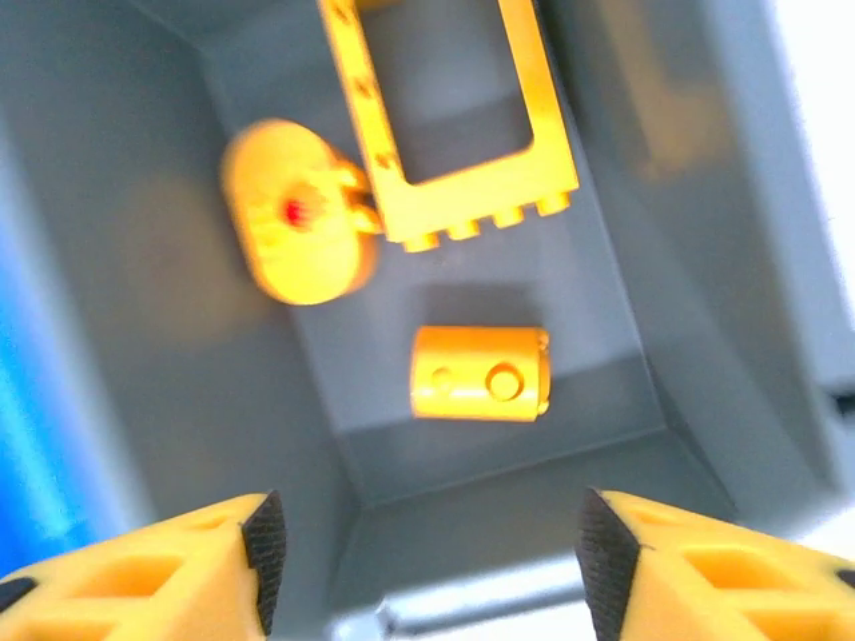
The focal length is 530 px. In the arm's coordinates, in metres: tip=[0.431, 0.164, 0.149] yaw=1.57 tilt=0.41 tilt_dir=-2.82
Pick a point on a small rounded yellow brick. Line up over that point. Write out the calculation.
Small rounded yellow brick: pixel (480, 374)
Going straight down, the gripper lands at: (464, 405)
Gap right in the image ~ 0.006 m
Gap up in the image ~ 0.011 m
Image right, in the arm's axes = (cos(yaw), sin(yaw)) = (cos(1.57), sin(1.57)) = (0.001, 1.000)
Image up, in the arm's axes = (-sin(yaw), cos(yaw)) = (-1.000, 0.001)
Move = gap right * image right + gap up * image up = 0.006 * (0.001, 1.000) + 0.011 * (-1.000, 0.001) = (-0.011, 0.006) m
Target = tip + move = (0.431, 0.164) + (-0.011, 0.006) = (0.420, 0.170) m
Distance to move = sqrt((-0.011)**2 + 0.006**2) = 0.013 m
Lined up before moving (within 0.02 m)? 0.013 < 0.02, so yes
